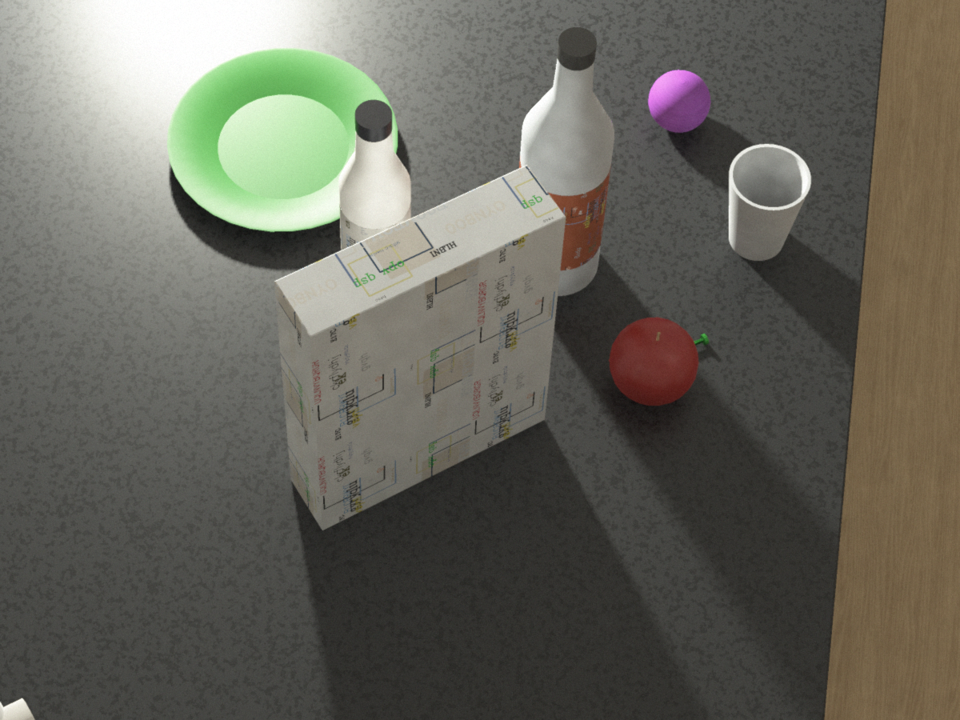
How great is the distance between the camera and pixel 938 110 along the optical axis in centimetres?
312.4

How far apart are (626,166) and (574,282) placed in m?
0.151

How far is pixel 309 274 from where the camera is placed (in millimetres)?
1672

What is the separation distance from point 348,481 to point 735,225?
1.407ft

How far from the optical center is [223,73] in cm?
212.8

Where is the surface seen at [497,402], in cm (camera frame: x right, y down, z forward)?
(1.4, 3.5, 188.5)

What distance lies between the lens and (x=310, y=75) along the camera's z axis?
2.135 m

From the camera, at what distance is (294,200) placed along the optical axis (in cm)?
206.6

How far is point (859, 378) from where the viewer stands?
2.894 meters

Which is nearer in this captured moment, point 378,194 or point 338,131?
point 378,194

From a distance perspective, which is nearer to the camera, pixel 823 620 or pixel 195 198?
pixel 823 620

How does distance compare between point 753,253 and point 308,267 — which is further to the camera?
point 753,253

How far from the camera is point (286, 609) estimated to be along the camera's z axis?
1.859 metres

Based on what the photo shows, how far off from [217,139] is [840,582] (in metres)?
1.037

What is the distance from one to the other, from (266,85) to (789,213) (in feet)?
1.654

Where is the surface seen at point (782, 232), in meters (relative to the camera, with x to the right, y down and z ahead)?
(0.265, -0.112, 2.014)

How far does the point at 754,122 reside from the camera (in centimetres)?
213.5

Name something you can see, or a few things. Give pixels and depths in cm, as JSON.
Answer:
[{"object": "plate", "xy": [270, 137], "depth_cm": 210.5}, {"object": "cup", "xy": [765, 199], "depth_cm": 205.6}]
